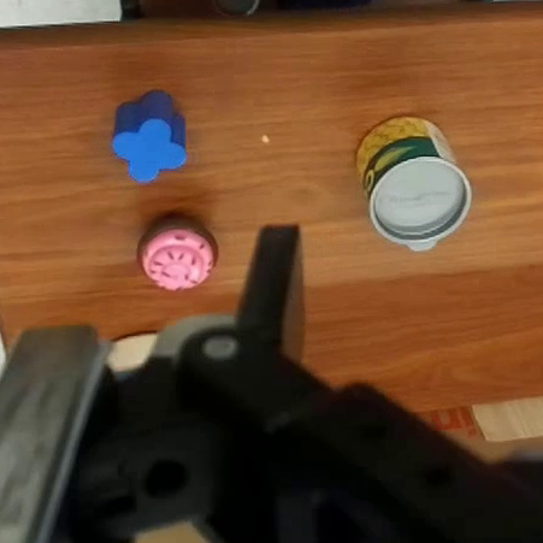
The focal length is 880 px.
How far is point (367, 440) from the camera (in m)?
0.09
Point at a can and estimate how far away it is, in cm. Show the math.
Pixel: (417, 187)
Opposite edges: (378, 124), (440, 238)
Apparent size = sqrt((440 - 378)^2 + (238 - 124)^2) = 130 px
Physical size ≈ 8.8 cm
Depth = focal length * physical size / apparent size = 880 * 8.8 / 130 = 59.6 cm
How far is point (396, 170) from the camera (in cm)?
56.3
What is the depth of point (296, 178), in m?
0.59
